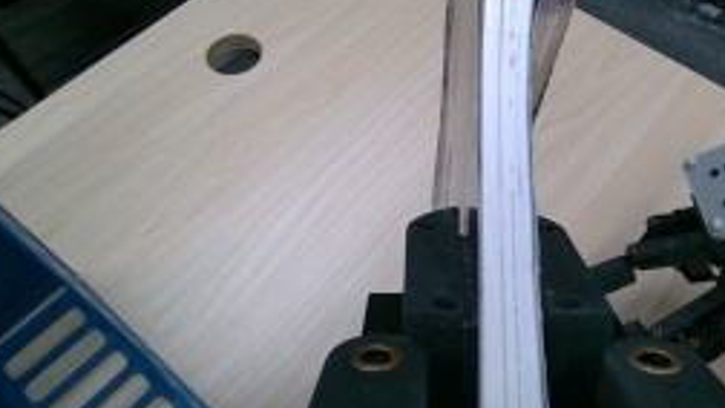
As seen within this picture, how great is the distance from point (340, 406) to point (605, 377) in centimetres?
3.1

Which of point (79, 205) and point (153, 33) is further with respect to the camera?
point (153, 33)

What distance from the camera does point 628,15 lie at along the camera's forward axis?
1441 millimetres

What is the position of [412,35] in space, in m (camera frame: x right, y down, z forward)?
(0.048, -0.154, 0.578)

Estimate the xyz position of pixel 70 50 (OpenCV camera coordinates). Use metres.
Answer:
(-0.662, -0.351, 1.524)

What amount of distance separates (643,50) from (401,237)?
0.953 feet

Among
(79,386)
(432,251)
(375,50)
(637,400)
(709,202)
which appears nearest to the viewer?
(637,400)

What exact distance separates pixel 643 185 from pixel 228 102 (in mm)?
351

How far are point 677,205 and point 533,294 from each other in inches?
17.80

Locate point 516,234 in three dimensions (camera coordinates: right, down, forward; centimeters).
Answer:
(2.0, 0.4, 7.7)

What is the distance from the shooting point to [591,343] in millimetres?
77

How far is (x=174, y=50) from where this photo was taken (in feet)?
1.93

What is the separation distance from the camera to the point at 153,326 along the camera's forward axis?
0.45 m

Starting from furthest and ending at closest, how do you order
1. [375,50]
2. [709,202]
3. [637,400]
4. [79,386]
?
[375,50]
[79,386]
[709,202]
[637,400]

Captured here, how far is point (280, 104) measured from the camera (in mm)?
545

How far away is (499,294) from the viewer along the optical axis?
0.07m

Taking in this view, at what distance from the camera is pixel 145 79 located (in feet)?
1.88

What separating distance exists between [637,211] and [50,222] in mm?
450

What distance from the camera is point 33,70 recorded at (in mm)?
1491

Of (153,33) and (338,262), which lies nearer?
(338,262)

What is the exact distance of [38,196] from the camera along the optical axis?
51.4 centimetres

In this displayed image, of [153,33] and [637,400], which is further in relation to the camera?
[153,33]

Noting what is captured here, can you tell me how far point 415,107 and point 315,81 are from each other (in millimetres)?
92
